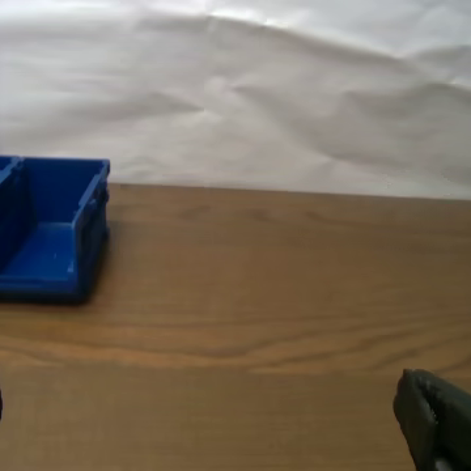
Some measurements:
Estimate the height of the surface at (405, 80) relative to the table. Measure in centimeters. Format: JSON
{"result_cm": 16.4}
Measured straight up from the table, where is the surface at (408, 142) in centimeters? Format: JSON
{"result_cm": 8.7}
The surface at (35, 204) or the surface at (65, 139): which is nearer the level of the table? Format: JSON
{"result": "surface at (35, 204)"}
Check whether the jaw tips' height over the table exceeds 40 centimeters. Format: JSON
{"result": false}
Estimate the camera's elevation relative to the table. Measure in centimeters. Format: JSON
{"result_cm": 24.6}
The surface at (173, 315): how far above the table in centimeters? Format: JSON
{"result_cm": 0.0}
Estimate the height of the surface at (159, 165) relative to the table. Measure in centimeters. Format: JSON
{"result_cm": 3.6}
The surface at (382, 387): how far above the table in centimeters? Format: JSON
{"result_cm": 0.0}
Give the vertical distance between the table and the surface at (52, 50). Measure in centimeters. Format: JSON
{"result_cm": 17.3}
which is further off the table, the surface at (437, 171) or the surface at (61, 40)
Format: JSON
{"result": "surface at (61, 40)"}
